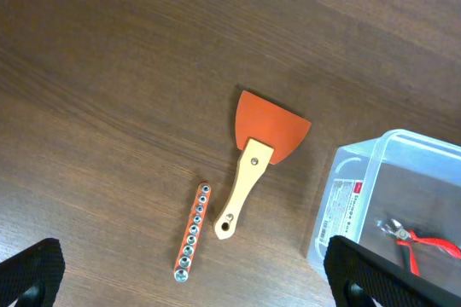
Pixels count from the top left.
- fingertip plane to the white label: 171 millimeters
- the white label lateral side vs the fingertips: right
- the wooden handle at <257, 153> lateral position vs fingertips: 76 millimeters right
- tool tip to the wooden handle at <257, 153> along axis: 242 millimeters
- fingertips → the container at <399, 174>: 395 millimeters
- required lateral move for the orange scraper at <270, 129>: right
